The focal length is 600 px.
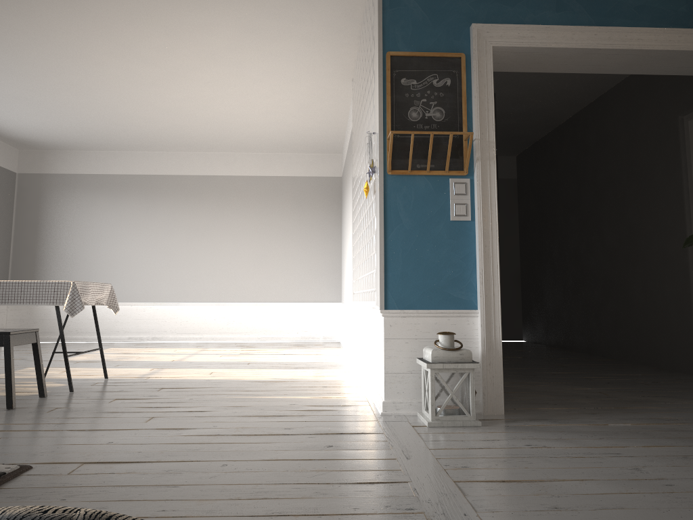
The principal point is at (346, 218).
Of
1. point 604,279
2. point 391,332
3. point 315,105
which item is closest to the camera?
point 391,332

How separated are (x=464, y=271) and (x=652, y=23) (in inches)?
79.7

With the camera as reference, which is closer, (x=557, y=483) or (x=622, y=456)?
(x=557, y=483)

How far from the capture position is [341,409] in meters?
3.61

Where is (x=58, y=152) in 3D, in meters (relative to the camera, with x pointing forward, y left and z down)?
(9.56, 4.60, -1.06)

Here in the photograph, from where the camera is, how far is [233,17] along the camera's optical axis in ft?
16.5

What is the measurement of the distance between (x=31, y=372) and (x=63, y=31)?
3.06 meters

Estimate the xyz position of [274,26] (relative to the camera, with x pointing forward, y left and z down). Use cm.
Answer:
(520, 63, -167)

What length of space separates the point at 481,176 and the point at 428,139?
0.39 metres

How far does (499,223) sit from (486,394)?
6.61 metres

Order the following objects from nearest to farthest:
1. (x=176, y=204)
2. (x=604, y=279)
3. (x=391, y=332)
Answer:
(x=391, y=332) → (x=604, y=279) → (x=176, y=204)

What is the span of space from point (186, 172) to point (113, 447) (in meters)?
7.31

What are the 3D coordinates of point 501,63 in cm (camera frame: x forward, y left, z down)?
(401, -104, -104)

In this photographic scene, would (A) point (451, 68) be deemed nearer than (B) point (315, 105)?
Yes

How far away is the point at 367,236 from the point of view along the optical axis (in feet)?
14.5

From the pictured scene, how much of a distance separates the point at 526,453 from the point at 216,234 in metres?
7.52

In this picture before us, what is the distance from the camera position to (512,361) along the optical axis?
249 inches

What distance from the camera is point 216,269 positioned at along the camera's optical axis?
9.44 meters

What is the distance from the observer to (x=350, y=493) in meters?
2.05

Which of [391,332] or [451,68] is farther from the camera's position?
[451,68]

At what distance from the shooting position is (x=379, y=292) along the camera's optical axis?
11.6ft

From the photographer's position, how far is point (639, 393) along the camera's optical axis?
424 cm

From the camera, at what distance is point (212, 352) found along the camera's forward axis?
7399mm
